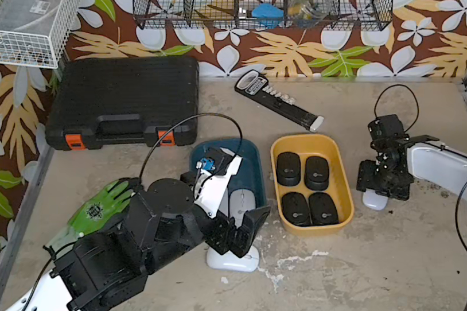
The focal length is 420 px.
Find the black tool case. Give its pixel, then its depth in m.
(97, 100), 1.080 m
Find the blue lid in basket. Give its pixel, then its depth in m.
(268, 15), 0.956 m
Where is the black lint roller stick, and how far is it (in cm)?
(251, 82), 120.9 cm
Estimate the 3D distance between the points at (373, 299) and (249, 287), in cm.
25.1
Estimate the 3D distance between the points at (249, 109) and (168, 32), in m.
0.302
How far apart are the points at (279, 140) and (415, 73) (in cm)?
51.5
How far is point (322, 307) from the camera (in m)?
0.840
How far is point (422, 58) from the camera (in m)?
1.215
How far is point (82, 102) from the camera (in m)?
1.087
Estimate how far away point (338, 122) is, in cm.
112.9
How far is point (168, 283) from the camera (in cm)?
87.0
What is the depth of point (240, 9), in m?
0.978
